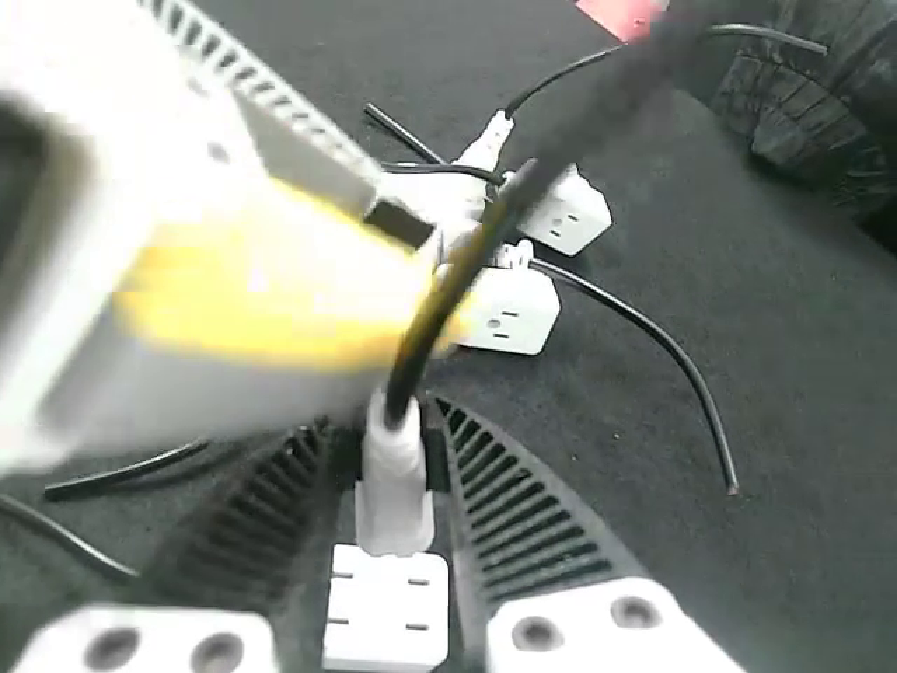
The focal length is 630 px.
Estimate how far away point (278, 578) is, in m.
0.085
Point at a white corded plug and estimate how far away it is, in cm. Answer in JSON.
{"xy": [394, 501], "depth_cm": 12.0}
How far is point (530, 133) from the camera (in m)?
0.386
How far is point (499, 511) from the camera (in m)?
0.098
